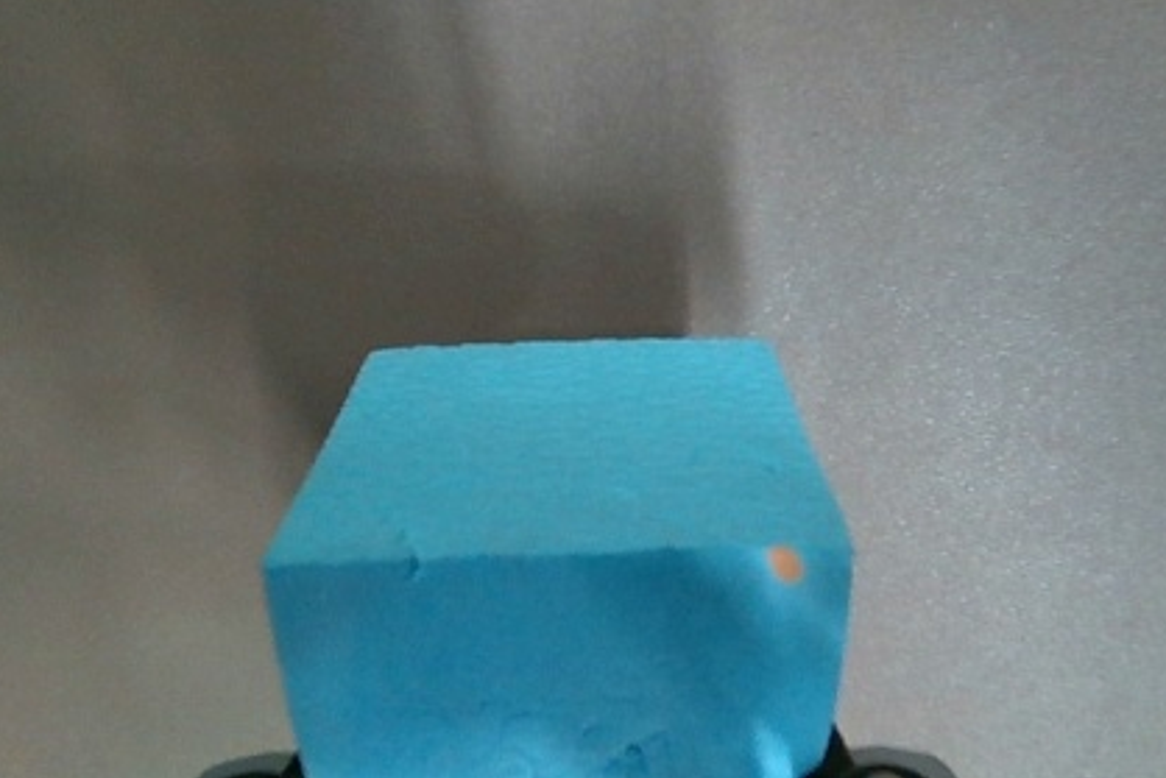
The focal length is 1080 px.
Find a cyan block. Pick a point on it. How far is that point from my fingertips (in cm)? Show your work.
Where the fingertips would meet: at (585, 684), depth ≈ 16.4 cm
Cyan block: at (559, 559), depth ≈ 10.6 cm
Ahead = object depth - fingertip depth = 10.6 - 16.4 = -5.8 cm
Right of the fingertips ≈ 0.1 cm
Down from the fingertips ≈ -3.3 cm
Total distance = sqrt(ahead^2 + right^2 + down^2) = sqrt((-5.8)^2 + 0.1^2 + (-3.3)^2) = 6.7 cm
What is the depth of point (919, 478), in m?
0.20
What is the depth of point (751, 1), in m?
0.18
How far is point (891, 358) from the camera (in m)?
0.20
